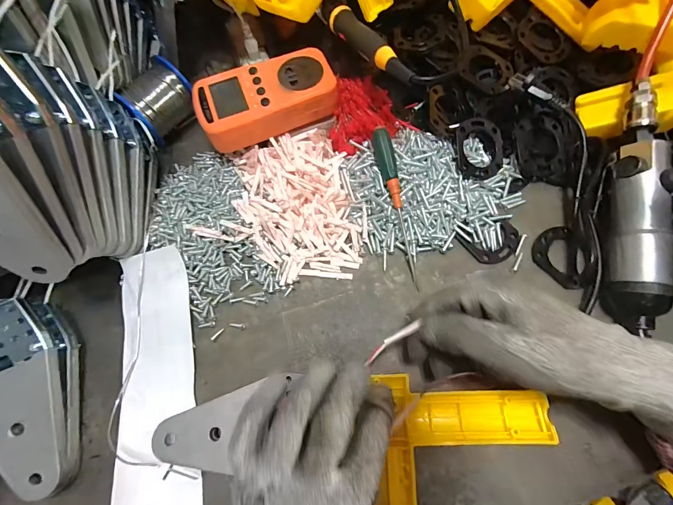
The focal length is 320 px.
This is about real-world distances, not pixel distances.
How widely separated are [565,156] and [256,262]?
31.9 centimetres

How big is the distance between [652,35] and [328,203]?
32.3 cm

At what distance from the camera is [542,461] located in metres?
0.244

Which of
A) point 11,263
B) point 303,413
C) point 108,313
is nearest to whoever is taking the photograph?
point 303,413

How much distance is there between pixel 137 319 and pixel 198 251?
7.7 centimetres

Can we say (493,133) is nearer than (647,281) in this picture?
No

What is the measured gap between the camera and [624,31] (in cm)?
29.1

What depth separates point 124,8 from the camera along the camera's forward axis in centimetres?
32.9

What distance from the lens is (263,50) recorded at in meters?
0.356

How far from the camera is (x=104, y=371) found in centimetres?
28.0

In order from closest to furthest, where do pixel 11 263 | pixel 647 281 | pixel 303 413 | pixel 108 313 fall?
1. pixel 303 413
2. pixel 11 263
3. pixel 647 281
4. pixel 108 313

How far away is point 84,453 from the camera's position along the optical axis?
249 mm

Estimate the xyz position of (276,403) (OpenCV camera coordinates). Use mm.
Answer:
(-34, 86, 182)

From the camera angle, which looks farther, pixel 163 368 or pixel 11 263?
pixel 163 368

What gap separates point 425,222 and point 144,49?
364mm

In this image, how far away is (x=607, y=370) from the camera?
175 millimetres

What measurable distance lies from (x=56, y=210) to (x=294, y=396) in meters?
0.194

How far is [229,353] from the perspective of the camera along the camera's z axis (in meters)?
0.275

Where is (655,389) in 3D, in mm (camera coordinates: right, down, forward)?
(169, 72, 170)

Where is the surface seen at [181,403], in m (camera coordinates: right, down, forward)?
(-0.123, 0.119, 0.255)

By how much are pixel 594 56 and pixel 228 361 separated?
1.522 ft

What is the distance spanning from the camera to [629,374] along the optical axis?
0.173 metres
